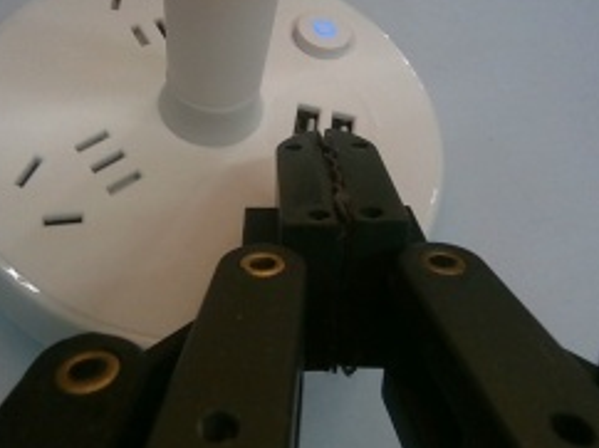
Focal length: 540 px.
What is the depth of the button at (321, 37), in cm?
14.6
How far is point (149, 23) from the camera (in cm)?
13.7
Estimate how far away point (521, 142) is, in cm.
17.5
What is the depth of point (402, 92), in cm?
13.8
